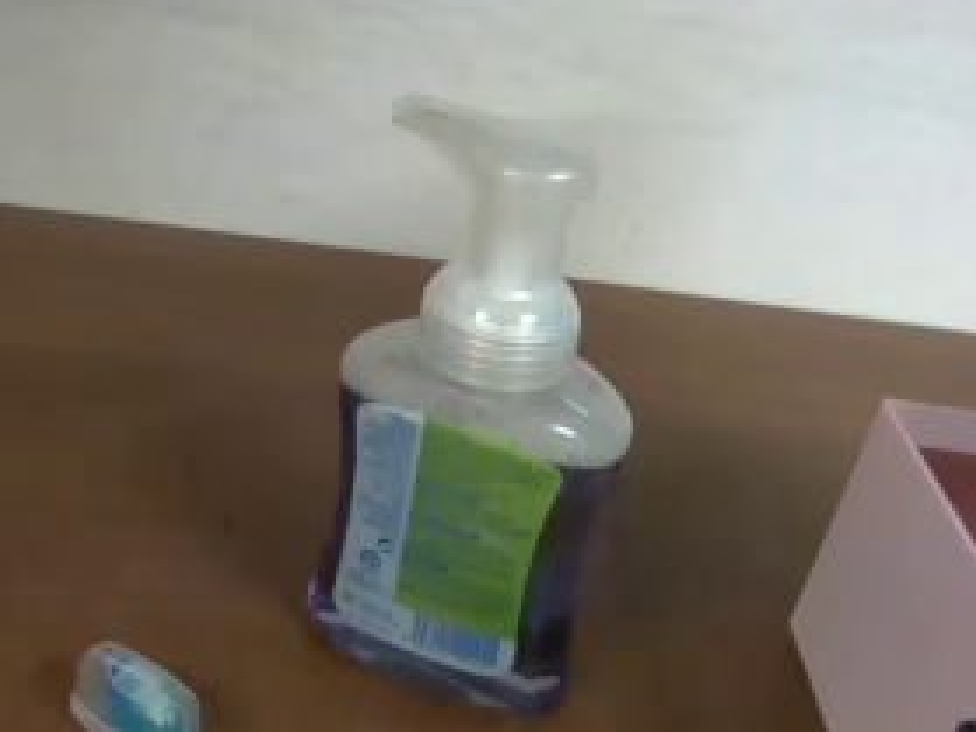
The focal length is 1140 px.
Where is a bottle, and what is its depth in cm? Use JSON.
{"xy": [488, 425], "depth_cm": 29.1}
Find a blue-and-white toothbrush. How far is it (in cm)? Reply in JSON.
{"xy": [138, 716], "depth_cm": 29.9}
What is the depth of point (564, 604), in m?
0.327
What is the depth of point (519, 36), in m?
0.572
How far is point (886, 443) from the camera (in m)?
0.336
